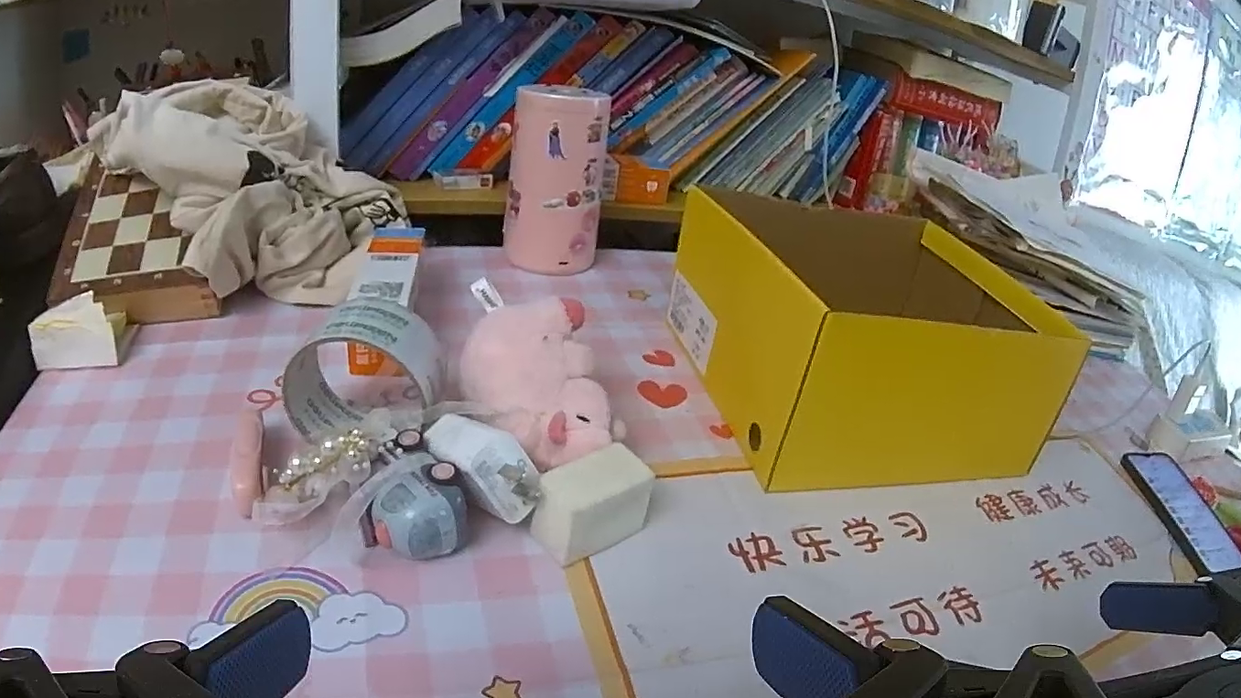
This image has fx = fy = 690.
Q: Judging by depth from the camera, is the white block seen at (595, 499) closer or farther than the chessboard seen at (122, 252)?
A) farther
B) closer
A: B) closer
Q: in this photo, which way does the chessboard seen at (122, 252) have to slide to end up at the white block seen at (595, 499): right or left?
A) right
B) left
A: A) right
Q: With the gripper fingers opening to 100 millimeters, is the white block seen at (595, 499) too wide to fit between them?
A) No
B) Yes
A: A) No
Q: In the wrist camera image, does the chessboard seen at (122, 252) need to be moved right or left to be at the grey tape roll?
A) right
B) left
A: A) right
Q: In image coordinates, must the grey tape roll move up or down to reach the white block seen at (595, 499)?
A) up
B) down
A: B) down
